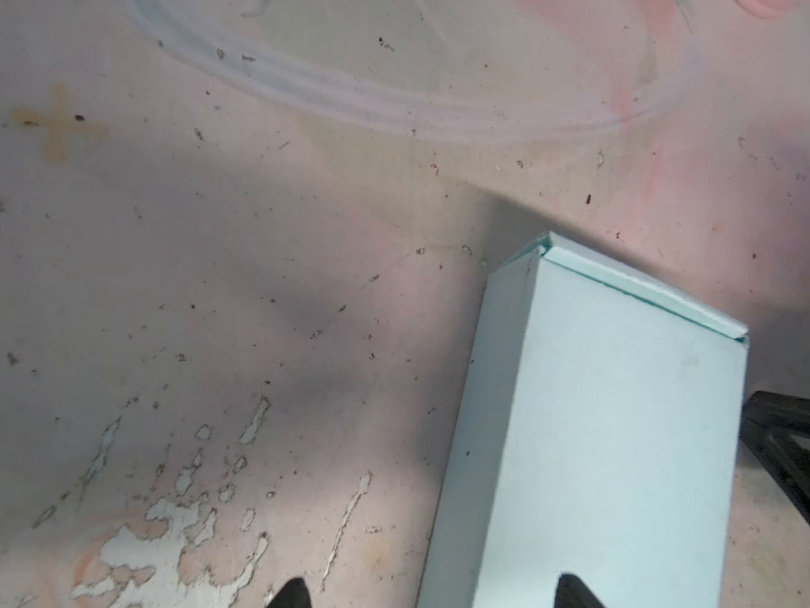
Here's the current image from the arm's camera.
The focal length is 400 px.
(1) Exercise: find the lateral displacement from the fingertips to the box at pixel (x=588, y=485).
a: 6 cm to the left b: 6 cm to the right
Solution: b: 6 cm to the right
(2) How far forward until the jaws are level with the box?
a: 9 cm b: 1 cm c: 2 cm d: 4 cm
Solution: d: 4 cm
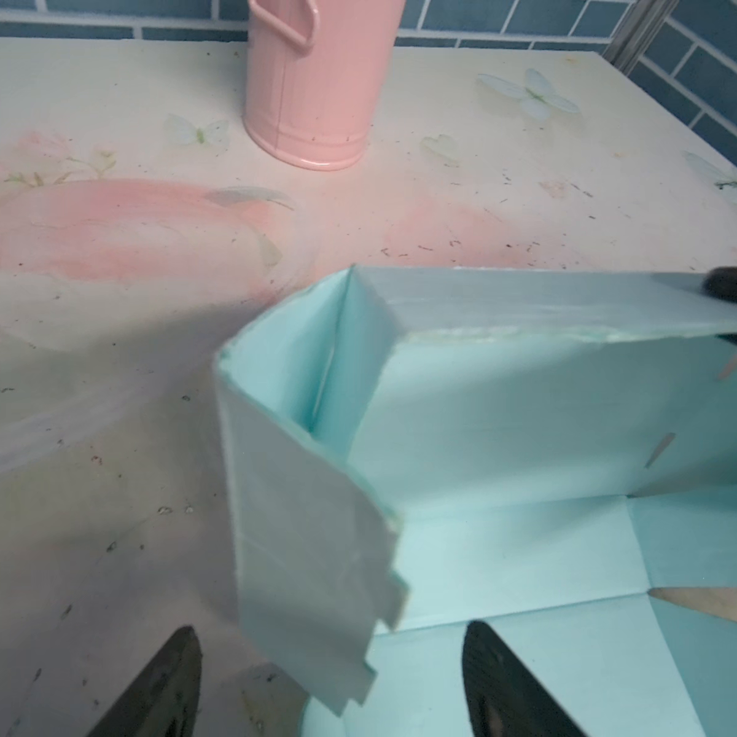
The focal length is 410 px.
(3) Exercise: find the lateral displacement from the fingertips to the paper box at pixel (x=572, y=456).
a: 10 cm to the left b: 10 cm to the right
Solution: b: 10 cm to the right
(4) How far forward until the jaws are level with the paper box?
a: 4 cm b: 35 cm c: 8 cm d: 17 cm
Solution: c: 8 cm
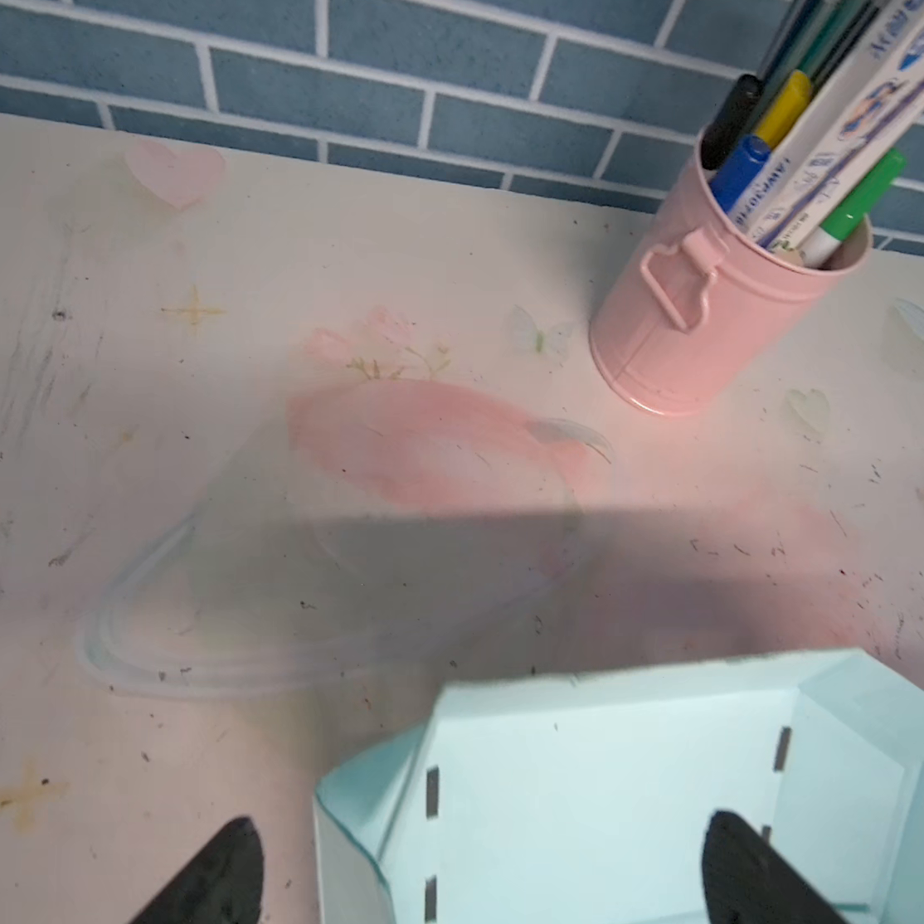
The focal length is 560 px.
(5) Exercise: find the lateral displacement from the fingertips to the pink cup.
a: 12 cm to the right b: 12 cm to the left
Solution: a: 12 cm to the right
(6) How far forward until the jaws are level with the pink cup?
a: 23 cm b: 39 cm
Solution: a: 23 cm
